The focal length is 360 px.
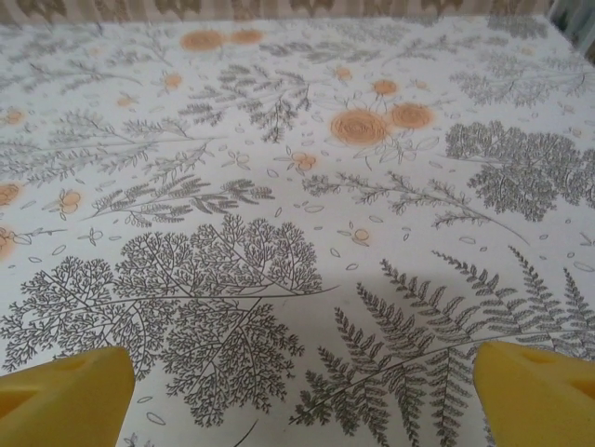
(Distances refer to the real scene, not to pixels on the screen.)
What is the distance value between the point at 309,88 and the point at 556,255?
20.4 centimetres

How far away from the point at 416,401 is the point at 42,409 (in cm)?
13.6

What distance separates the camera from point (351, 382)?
0.514ft

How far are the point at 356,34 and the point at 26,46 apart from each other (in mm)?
303

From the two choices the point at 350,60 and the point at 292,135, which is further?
the point at 350,60

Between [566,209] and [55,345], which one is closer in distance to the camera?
[55,345]

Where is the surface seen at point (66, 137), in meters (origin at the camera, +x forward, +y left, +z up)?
(0.253, 0.164, 0.060)

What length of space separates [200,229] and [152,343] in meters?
0.066

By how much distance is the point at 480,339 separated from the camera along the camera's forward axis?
0.551 ft

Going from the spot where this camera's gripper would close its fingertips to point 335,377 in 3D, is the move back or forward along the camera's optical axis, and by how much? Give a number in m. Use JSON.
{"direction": "forward", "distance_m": 0.065}

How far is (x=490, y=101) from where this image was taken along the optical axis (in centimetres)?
27.7

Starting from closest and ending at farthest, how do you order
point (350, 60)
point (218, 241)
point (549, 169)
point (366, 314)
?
point (366, 314)
point (218, 241)
point (549, 169)
point (350, 60)

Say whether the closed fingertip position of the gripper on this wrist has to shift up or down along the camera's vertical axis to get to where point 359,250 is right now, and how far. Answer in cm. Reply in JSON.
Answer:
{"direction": "up", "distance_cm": 2.1}

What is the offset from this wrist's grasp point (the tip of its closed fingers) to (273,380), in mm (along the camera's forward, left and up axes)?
(64, 13, -33)

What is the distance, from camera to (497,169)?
0.234 metres

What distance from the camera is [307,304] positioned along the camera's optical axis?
0.585ft

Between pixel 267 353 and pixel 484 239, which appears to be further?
pixel 484 239

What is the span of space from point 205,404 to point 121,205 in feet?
0.418

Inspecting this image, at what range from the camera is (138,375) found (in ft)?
0.519

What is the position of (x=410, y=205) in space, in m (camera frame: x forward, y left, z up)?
(0.216, -0.066, 0.011)

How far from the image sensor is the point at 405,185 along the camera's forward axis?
22.5cm

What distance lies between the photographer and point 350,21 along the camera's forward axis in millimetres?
356

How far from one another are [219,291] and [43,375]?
0.109 metres

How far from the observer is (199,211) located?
213 millimetres

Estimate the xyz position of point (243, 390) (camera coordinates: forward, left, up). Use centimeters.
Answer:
(15.5, 2.4, -7.2)

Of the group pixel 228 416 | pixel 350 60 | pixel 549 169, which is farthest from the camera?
pixel 350 60

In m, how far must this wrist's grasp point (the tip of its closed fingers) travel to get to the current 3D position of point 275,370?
0.074
